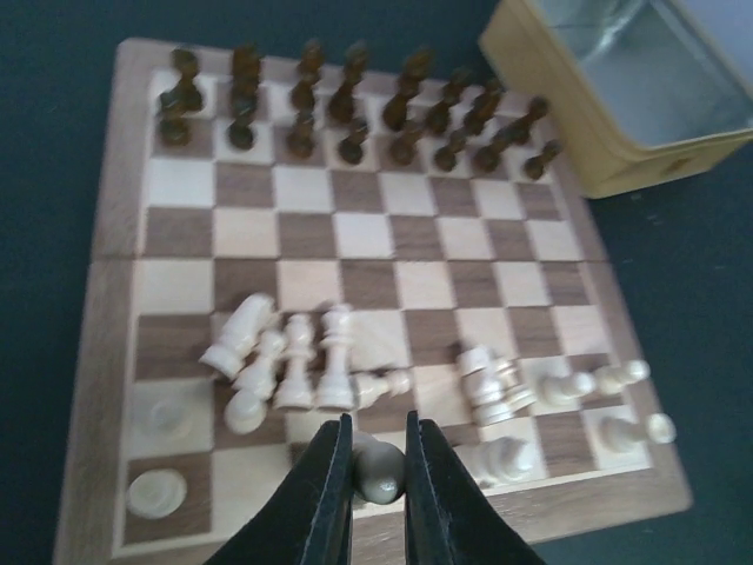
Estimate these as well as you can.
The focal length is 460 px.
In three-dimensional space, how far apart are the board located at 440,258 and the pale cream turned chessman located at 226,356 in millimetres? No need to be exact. 126mm
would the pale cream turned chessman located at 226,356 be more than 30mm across no
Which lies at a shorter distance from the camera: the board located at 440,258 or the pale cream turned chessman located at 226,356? the pale cream turned chessman
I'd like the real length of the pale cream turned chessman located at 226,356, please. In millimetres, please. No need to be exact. 37mm
